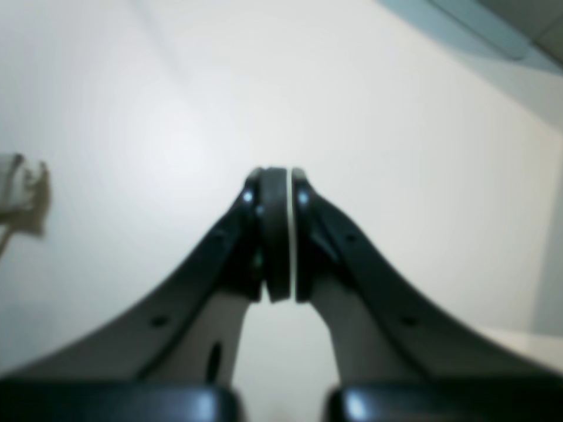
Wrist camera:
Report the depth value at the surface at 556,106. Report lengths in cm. Approximately 43.2 cm
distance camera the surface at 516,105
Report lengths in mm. Approximately 414 mm
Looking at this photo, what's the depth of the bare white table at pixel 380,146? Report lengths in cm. Approximately 34.6 cm
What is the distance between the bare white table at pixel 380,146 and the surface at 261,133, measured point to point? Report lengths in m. Approximately 0.130 m
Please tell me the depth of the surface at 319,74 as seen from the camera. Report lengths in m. Approximately 0.355 m
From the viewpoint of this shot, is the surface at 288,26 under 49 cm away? Yes
